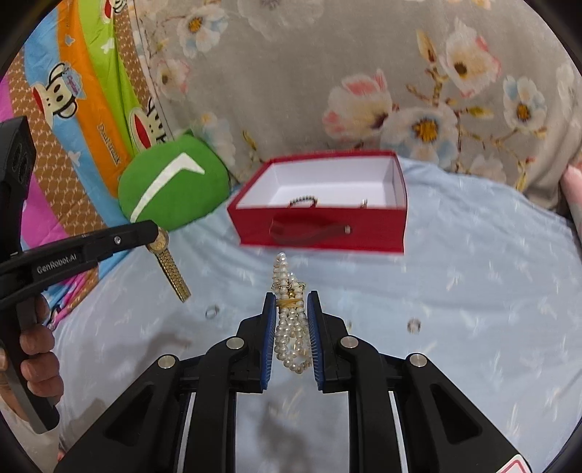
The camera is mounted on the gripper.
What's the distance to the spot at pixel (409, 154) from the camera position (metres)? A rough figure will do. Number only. 0.49
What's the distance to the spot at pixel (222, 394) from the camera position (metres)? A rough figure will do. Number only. 0.05
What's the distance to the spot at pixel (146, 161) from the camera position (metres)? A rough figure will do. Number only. 0.56
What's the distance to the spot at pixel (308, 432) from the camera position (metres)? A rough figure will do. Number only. 0.17
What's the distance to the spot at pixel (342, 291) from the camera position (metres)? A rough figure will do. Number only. 0.31
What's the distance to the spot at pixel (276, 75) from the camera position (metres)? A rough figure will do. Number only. 0.44
